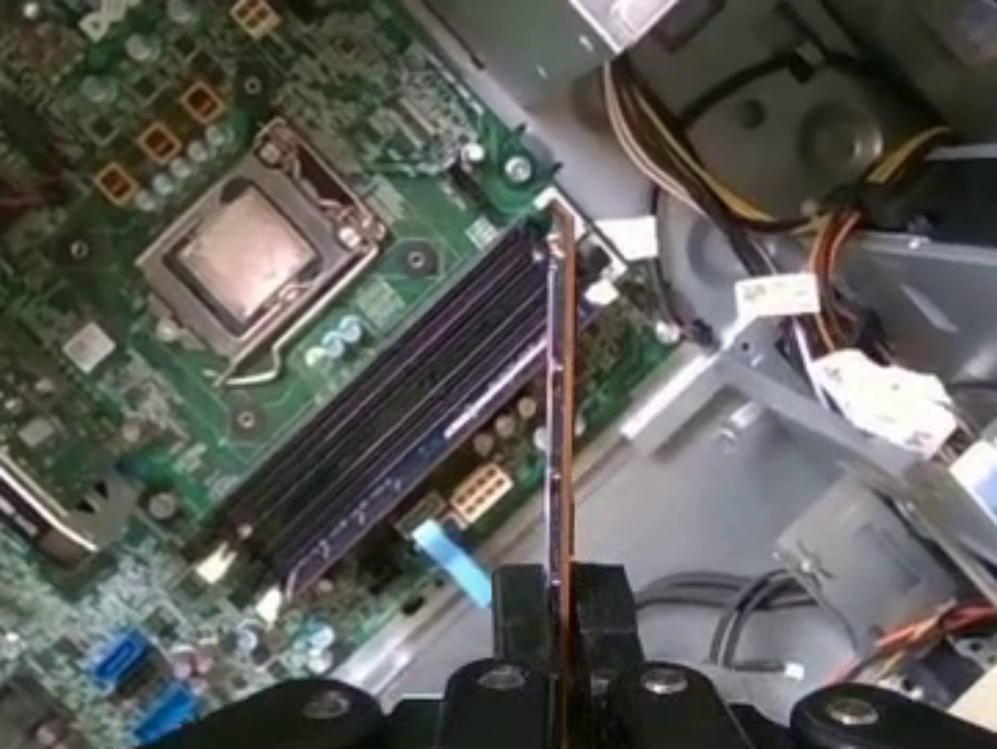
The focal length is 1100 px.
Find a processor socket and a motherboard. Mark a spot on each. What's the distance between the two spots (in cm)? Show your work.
Processor socket: pixel (283, 233), depth ≈ 34.3 cm
Motherboard: pixel (128, 330), depth ≈ 34.5 cm
Difference in the image plane ≈ 5.8 cm
Depth difference = 34.5 - 34.3 = 0.2 cm
Distance = sqrt(difference in the image plane^2 + depth difference^2) = sqrt(5.8^2 + 0.2^2) = 5.8 cm
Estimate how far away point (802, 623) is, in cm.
37.7
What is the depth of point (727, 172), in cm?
36.5
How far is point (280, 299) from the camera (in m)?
0.344
